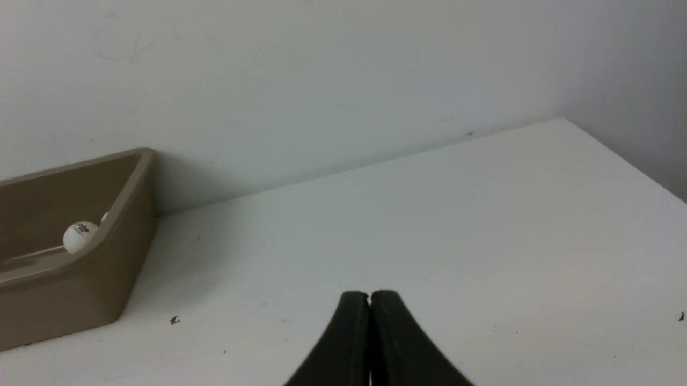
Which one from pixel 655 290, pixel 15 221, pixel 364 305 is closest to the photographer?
pixel 364 305

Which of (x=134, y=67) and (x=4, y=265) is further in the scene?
(x=4, y=265)

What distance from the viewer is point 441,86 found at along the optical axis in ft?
1.896

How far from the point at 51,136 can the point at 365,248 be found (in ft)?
1.244

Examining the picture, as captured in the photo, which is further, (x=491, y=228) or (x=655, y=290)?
(x=491, y=228)

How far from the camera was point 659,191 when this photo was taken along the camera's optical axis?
448mm

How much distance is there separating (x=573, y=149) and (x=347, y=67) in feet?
0.878

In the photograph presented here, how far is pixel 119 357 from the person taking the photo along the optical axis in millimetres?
407

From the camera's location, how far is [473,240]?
17.37 inches

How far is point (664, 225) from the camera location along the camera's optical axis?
0.407m

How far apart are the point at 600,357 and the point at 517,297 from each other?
72mm

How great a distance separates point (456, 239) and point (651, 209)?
6.67 inches

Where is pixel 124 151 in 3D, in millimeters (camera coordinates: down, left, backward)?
(-58, 266, -566)

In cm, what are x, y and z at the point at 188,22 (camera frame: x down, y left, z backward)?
(-18.6, 17.1, -50.7)

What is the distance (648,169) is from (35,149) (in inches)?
30.53

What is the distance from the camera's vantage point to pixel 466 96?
58.9cm

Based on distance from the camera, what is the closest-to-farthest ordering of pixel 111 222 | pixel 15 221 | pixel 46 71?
pixel 111 222
pixel 46 71
pixel 15 221

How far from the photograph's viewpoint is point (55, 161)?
0.565 m

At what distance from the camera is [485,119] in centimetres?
60.8

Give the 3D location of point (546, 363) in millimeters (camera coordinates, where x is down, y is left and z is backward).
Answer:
(105, -125, -318)

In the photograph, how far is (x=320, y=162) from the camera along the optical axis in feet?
1.994

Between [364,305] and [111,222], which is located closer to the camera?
[364,305]

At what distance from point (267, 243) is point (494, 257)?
9.04 inches
